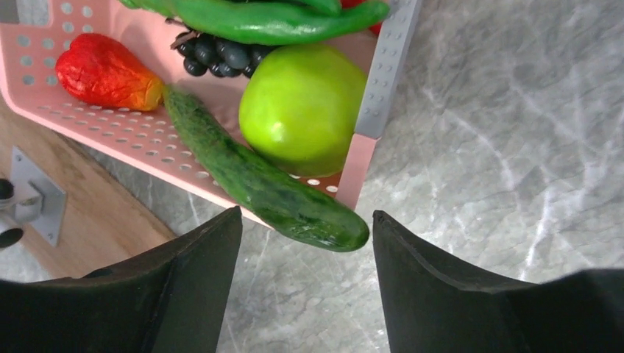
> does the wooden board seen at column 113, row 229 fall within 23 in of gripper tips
yep
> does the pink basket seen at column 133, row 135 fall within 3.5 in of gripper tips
nope
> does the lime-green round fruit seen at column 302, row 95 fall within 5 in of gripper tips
yep
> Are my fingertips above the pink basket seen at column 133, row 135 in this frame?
nope
